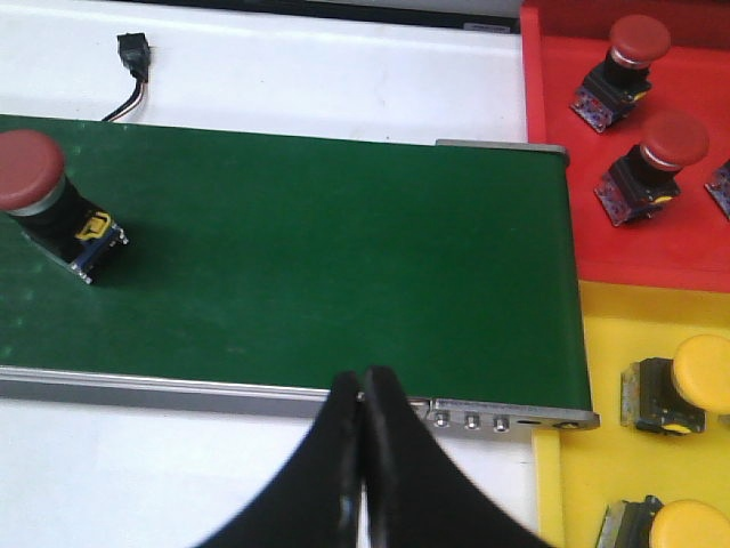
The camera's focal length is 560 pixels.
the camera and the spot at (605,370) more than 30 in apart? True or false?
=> False.
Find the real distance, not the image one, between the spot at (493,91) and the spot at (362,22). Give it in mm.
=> ~126 mm.
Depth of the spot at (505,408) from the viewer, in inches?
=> ~10.4 in.
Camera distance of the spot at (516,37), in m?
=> ~0.465 m.
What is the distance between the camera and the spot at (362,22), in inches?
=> ~18.5 in.
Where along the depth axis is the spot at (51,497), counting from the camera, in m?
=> ~0.307 m.
